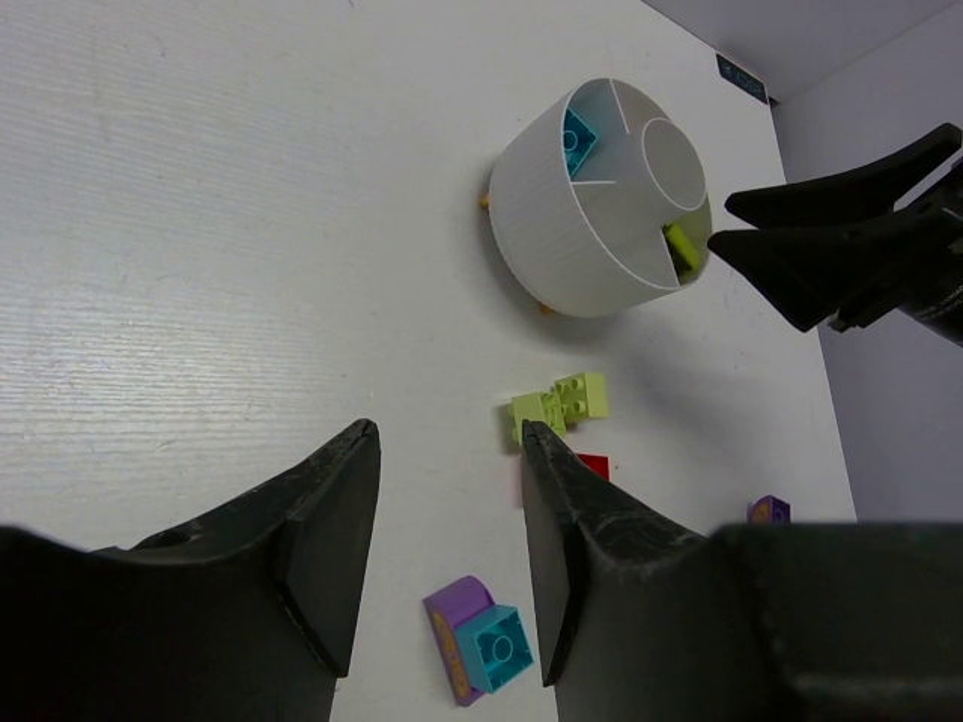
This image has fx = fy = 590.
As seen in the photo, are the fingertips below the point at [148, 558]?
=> no
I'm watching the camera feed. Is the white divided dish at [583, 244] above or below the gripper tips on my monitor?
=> above
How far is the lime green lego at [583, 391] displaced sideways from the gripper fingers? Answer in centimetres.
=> right by 8.1
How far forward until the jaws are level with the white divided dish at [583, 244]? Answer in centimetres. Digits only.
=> 19.6
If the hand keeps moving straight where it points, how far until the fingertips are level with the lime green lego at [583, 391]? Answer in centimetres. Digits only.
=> 16.1
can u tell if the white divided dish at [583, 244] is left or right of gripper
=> right
